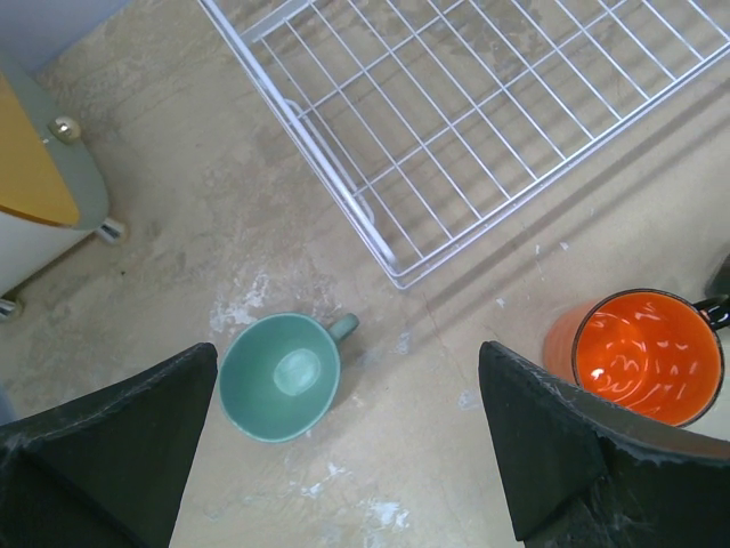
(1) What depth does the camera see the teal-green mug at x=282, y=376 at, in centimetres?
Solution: 37.5
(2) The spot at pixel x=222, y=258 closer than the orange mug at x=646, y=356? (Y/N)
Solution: N
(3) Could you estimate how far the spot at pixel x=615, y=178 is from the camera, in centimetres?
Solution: 37.3
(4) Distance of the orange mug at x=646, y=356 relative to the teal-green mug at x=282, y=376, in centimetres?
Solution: 29.0
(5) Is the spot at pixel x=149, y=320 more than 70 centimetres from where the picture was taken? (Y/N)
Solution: N
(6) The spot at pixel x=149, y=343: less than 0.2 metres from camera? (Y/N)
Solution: N
